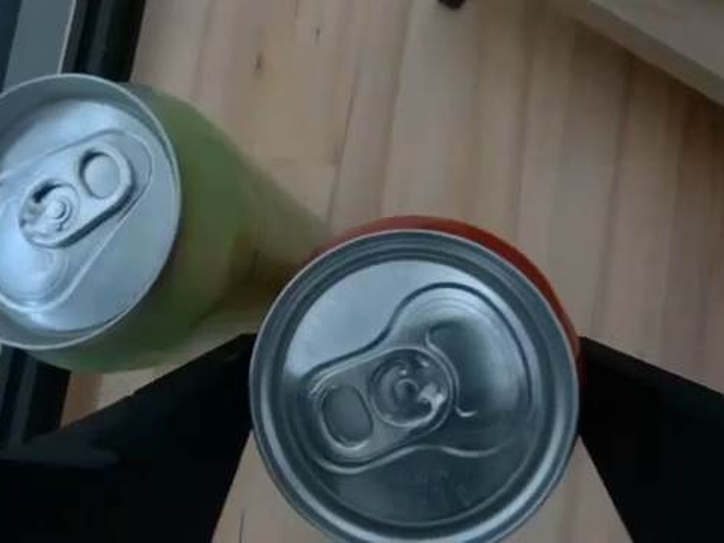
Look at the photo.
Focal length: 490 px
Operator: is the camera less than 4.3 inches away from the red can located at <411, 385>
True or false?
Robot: true
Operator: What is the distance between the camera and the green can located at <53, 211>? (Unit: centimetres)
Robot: 9.1
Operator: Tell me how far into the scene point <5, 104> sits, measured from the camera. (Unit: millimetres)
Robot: 96
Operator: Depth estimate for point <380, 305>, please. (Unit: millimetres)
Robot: 82
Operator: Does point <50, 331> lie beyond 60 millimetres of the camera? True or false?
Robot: true
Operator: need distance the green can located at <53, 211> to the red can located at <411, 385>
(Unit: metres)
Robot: 0.073
